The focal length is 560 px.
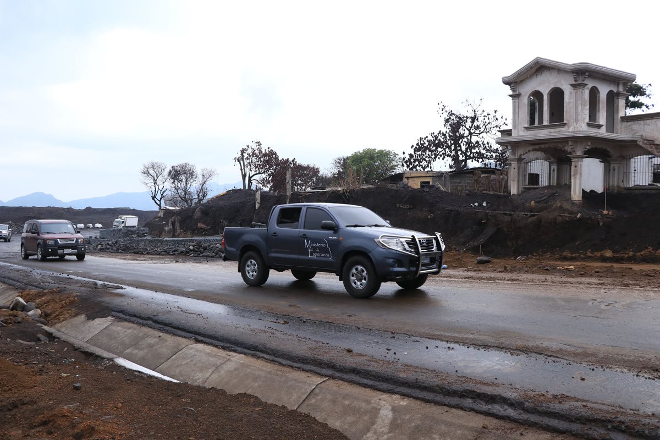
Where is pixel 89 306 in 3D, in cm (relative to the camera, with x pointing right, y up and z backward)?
(-500, -179, -1167)

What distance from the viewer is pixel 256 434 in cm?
504

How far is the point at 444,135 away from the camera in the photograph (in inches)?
2170

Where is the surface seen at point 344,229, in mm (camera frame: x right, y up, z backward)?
(316, -209, -12180)

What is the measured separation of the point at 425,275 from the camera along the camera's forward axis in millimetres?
12438

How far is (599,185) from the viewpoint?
111 ft

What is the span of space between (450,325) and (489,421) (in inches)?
157

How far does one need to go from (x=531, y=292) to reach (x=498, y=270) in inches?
239

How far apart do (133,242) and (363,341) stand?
110ft

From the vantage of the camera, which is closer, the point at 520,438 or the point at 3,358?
the point at 520,438

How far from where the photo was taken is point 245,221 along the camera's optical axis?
47.3 metres

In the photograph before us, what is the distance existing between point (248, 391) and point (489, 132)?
170 ft

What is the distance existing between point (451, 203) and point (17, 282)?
2070 cm

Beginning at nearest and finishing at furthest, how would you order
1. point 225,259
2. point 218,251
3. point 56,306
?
point 56,306
point 225,259
point 218,251

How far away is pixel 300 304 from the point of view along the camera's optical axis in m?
11.4

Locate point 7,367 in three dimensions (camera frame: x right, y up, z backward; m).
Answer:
(-3.95, -1.80, -6.88)

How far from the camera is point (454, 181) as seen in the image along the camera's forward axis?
1647 inches

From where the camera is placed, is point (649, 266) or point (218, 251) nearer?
point (649, 266)

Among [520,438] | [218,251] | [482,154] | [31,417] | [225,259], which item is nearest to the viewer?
[520,438]

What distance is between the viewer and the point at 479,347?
743 centimetres

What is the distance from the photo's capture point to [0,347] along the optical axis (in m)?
8.32

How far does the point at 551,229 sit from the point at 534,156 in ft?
42.0

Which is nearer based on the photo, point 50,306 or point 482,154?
point 50,306
